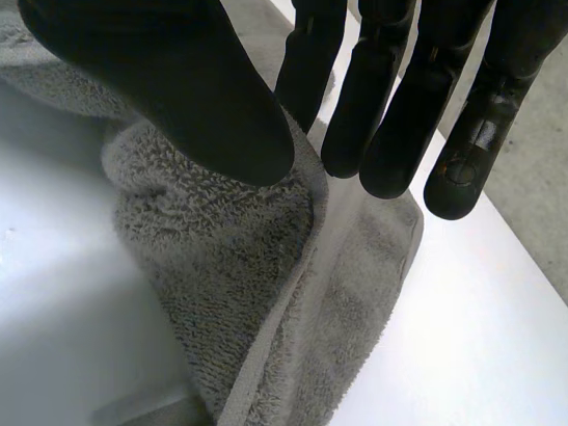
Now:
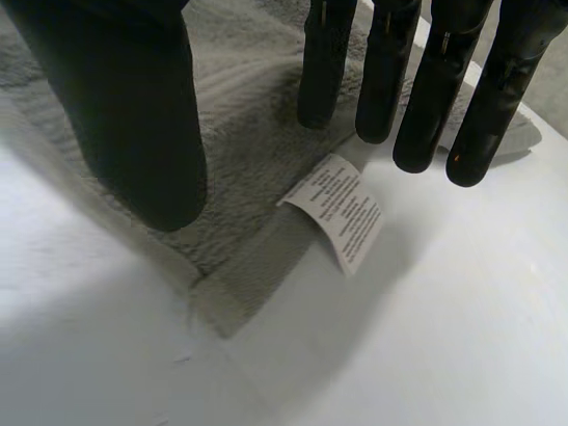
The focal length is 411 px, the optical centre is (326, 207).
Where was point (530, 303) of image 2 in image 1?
[455, 412]
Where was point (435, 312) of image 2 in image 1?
[395, 420]
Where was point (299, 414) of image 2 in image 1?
out of view
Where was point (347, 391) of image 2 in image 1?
out of view
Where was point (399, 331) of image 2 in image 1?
out of view
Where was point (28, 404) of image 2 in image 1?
out of view
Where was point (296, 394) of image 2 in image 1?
out of view
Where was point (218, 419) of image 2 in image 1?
out of view
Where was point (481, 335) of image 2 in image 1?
out of view
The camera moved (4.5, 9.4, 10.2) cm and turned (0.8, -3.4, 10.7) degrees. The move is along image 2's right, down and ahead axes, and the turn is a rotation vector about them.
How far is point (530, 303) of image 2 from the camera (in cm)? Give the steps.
Same point in image 1: (455, 412)
Lens distortion: small
With the camera's turn undone = (455, 412) rotated by (-0.8, 3.4, -10.7) degrees = (521, 393)
Parallax in y = 393 − 303 = 90 px
Pixels from centre = 393 − 207 = 186 px
Depth = (focal length × move down − pixels from centre × move ahead) / parallax = (411 × 9.4 − 186 × 10.2) / 90 = (3863.4 − 1897.2) / 90 = 1966.2 / 90 = 21.8 cm
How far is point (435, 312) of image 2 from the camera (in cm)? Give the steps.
Same point in image 1: (395, 420)
Lens distortion: small
With the camera's turn undone = (395, 420) rotated by (-0.8, 3.4, -10.7) degrees = (461, 411)
Parallax in y = 411 − 312 = 99 px
Pixels from centre = 411 − 207 = 204 px
Depth = (focal length × move down − pixels from centre × move ahead) / parallax = (411 × 9.4 − 204 × 10.2) / 99 = (3863.4 − 2080.8) / 99 = 1782.6 / 99 = 18.0 cm
